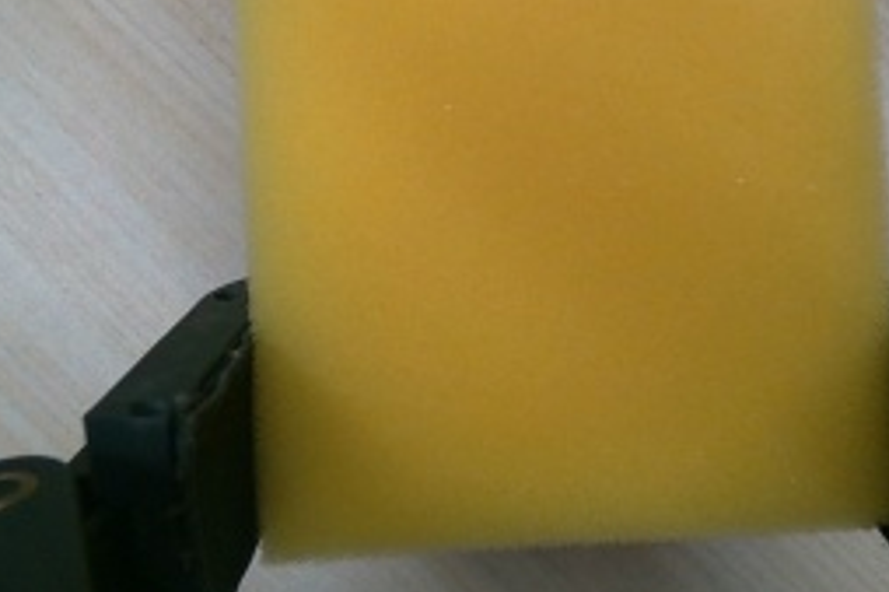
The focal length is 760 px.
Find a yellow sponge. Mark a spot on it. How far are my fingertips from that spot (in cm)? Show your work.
Where the fingertips would meet: at (555, 317), depth: about 11.2 cm
Yellow sponge: at (572, 310), depth: about 7.9 cm
Forward = object depth - fingertip depth = 7.9 - 11.2 = -3.3 cm
Right of the fingertips: about -0.1 cm
Down from the fingertips: about -0.3 cm
Total distance = sqrt(forward^2 + right^2 + down^2) = sqrt((-3.3)^2 + (-0.1)^2 + (-0.3)^2) = 3.3 cm
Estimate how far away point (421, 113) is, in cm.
7.9
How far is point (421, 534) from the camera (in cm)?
7.9
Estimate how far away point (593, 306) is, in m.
0.079
